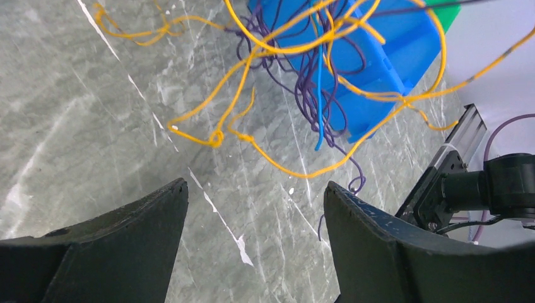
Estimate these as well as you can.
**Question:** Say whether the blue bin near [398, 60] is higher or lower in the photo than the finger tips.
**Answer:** Higher

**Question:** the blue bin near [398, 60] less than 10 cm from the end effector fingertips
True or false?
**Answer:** False

